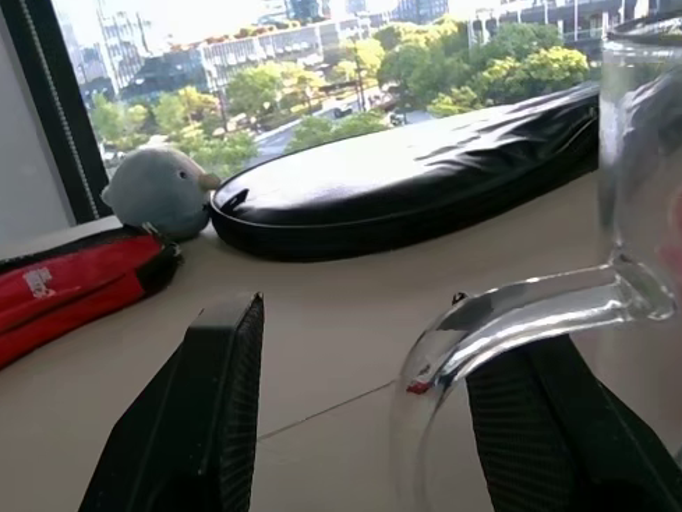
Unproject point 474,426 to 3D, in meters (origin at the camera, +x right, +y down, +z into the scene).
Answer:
(0.020, 0.026, 0.084)

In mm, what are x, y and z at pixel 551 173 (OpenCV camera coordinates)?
(133, -52, 362)

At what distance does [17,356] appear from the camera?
0.256 metres

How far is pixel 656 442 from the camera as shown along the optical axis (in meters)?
0.065

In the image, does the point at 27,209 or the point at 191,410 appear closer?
the point at 191,410

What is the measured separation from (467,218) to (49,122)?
1.680 ft

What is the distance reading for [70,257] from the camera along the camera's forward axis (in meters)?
0.317

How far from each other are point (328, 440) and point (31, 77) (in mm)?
601

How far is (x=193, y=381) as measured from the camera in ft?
0.224

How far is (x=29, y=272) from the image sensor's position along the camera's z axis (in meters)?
0.302

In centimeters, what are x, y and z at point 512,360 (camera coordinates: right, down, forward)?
(2.3, 1.4, 7.6)

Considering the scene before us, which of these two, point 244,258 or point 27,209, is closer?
point 244,258

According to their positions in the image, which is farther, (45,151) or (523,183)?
(45,151)

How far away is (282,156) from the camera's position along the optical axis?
463 millimetres

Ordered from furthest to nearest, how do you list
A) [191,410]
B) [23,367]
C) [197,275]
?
[197,275]
[23,367]
[191,410]

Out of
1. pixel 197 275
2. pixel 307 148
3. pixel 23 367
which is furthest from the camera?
pixel 307 148

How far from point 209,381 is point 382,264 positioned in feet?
0.772

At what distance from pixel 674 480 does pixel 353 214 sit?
264mm

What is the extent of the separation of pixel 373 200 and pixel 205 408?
10.53 inches

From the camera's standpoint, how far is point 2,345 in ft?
0.821

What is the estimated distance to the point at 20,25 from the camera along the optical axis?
1.901 ft

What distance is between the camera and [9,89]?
1.946 feet

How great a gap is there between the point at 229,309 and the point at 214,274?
246mm
